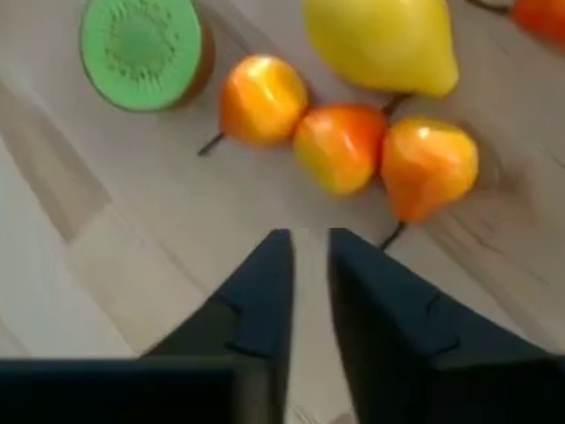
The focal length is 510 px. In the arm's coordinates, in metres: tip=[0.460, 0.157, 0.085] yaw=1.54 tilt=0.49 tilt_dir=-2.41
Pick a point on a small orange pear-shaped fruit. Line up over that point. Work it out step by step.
Small orange pear-shaped fruit: pixel (428, 149)
Spot straight below the gripper: (378, 206)
Error right in the picture ≈ 0.018 m
Error up in the picture ≈ 0.021 m
Picture right, in the arm's axes = (cos(yaw), sin(yaw)) = (cos(1.54), sin(1.54)) = (0.031, 1.000)
Picture up, in the arm's axes = (-sin(yaw), cos(yaw)) = (-1.000, 0.031)
Move = error right * picture right + error up * picture up = 0.018 * (0.031, 1.000) + 0.021 * (-1.000, 0.031) = (-0.020, 0.019) m
New position = tip + move = (0.460, 0.157) + (-0.020, 0.019) = (0.440, 0.176) m
Distance to move = sqrt((-0.020)^2 + 0.019^2) = 0.028 m
Already lined up (within 0.02 m)? 0.028 >= 0.02, so no
